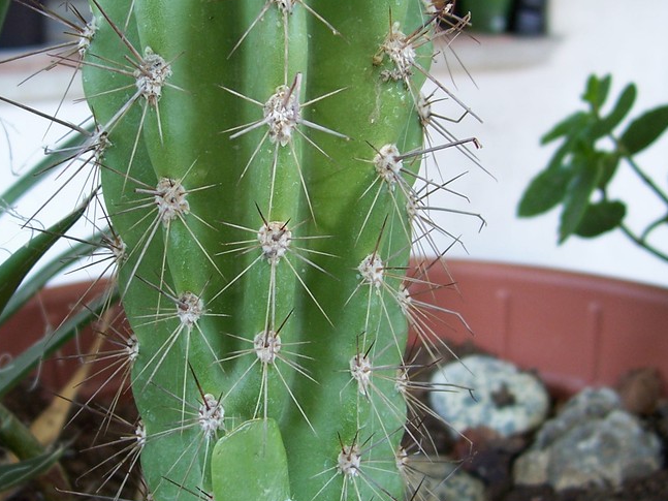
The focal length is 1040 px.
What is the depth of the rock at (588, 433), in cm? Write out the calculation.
Edge pixels: (515, 461), (663, 461)
True size ≈ 8.0 cm
Apparent size = 663 − 515 = 148 px
Depth = focal length × true size ÷ apparent size = 1040 × 8.0 ÷ 148 = 56.2 cm
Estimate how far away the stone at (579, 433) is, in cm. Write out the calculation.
Edge pixels: (515, 461), (663, 461)
True size ≈ 7.9 cm
Apparent size = 663 − 515 = 148 px
Depth = focal length × true size ÷ apparent size = 1040 × 7.9 ÷ 148 = 55.5 cm
